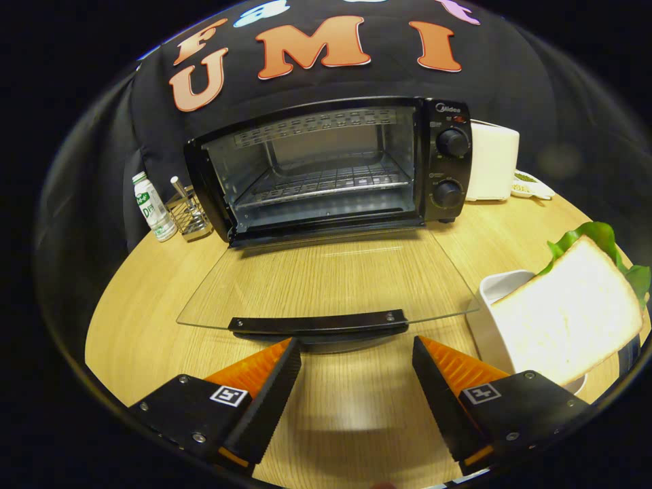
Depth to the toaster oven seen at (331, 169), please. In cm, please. 40.5 centimetres
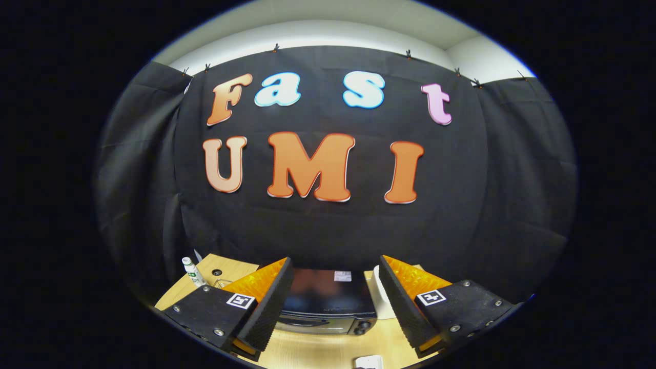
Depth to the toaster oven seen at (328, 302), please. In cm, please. 30.4 centimetres
